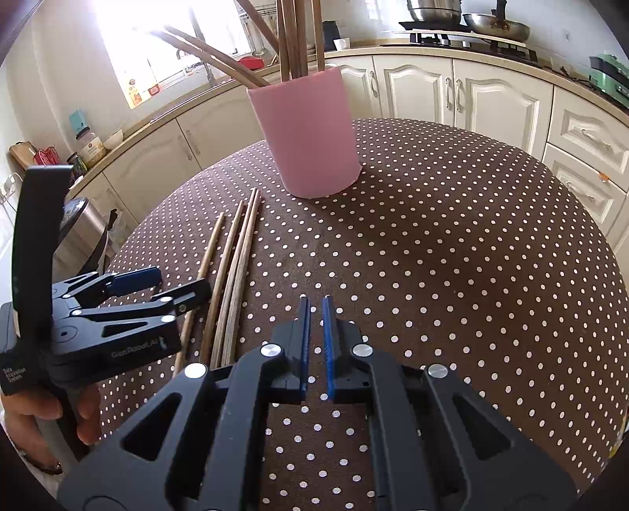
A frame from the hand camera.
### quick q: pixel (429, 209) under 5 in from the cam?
no

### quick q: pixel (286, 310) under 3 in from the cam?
no

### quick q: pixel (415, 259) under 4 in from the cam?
no

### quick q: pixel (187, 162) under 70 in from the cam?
yes

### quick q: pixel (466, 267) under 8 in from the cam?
yes

